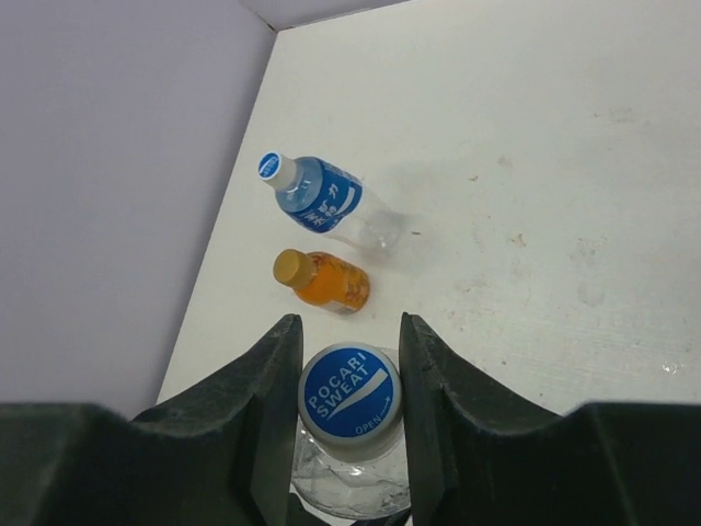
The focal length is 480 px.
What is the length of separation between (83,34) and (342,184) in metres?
0.44

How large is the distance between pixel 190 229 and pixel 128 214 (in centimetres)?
10.6

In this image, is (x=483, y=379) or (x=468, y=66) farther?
(x=468, y=66)

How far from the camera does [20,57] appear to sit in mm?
581

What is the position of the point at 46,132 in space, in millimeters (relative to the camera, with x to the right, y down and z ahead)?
(-393, -169, 615)

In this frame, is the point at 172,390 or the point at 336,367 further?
the point at 172,390

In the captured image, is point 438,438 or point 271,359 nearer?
point 438,438

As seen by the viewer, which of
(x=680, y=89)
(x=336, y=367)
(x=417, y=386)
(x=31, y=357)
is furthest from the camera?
(x=31, y=357)

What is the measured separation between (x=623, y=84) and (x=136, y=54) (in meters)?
0.64

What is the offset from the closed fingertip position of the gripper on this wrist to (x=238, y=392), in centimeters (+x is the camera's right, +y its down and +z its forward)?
(-2.0, 0.5, -6.5)

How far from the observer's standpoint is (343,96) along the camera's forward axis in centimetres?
72.0

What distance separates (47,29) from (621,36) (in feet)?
2.24

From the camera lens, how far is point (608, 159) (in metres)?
0.47

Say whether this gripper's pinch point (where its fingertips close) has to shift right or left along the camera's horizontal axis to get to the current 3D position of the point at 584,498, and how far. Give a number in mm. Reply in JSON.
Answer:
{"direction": "right", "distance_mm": 18}

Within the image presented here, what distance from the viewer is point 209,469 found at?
2.18 inches

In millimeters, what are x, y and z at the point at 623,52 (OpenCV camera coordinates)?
(287, -221, 488)

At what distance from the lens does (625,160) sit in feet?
1.50

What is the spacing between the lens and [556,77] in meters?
0.53

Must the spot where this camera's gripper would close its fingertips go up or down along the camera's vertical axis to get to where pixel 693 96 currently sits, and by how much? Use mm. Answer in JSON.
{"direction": "up", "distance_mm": 174}

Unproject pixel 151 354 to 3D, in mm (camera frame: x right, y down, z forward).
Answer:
(-320, 148, 769)

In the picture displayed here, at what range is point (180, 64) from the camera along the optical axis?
29.34 inches

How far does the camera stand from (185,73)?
29.68 inches

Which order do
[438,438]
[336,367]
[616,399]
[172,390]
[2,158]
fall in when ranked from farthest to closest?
[172,390]
[2,158]
[616,399]
[336,367]
[438,438]

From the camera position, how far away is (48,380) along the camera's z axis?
0.65 meters

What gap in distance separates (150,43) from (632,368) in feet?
2.45

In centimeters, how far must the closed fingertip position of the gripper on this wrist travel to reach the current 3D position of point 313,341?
47.8

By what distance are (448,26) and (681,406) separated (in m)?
0.70
